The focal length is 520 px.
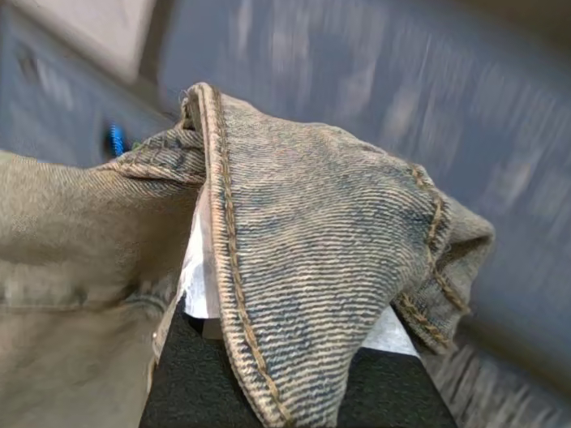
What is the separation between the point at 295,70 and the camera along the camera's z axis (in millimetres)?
225

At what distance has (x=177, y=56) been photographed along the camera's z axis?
246 mm

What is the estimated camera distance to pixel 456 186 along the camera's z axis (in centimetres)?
21.9

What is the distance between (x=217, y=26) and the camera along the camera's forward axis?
23.0cm

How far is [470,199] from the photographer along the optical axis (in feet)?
0.718
